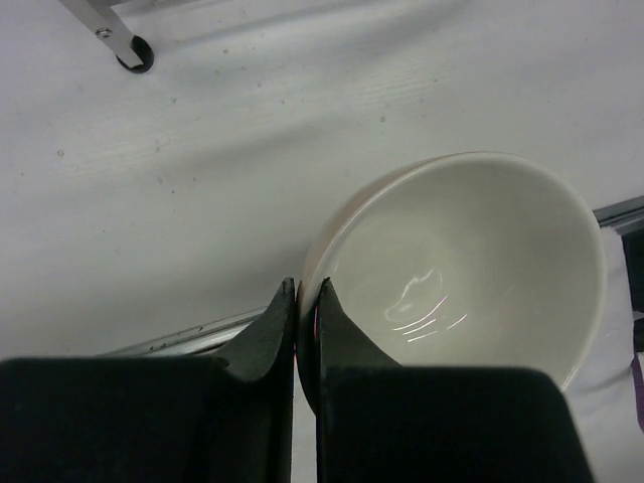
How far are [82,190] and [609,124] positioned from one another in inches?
16.21

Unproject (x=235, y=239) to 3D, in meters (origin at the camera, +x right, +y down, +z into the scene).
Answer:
(-0.068, -0.003, 0.291)

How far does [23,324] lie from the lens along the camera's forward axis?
279 mm

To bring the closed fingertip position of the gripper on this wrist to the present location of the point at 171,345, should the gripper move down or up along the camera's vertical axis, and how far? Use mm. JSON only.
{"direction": "down", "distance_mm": 51}

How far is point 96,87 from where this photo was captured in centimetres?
26.6

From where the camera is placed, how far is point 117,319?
0.941 ft

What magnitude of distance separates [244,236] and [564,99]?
27.6 cm

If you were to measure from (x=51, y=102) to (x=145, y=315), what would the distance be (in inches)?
6.32

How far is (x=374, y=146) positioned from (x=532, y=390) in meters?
0.278

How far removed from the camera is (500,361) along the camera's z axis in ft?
0.548

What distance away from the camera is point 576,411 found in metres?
0.343

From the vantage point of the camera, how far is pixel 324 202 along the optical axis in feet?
0.973

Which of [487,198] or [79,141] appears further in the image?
[79,141]

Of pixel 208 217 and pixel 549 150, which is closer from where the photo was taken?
pixel 208 217

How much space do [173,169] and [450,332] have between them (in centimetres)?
21.6

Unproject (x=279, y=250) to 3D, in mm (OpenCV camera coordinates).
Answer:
(-37, 4, 296)

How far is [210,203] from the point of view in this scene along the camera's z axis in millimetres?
286

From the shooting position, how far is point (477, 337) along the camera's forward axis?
0.175 meters

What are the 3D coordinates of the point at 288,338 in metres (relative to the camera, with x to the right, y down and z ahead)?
(-0.010, 0.023, 0.095)

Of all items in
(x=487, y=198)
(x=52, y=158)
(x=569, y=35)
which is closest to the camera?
(x=487, y=198)

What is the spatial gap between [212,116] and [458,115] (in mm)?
185

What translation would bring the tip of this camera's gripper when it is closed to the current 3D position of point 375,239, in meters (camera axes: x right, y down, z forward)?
(0.028, -0.026, 0.017)

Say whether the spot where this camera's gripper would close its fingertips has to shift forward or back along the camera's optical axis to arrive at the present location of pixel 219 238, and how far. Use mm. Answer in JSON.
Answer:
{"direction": "forward", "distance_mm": 141}

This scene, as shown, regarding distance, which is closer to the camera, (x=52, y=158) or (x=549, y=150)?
(x=52, y=158)

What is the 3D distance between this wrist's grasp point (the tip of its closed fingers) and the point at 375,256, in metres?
0.040

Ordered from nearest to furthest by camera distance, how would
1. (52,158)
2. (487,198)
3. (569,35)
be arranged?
(487,198) → (52,158) → (569,35)

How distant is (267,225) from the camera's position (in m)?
0.293
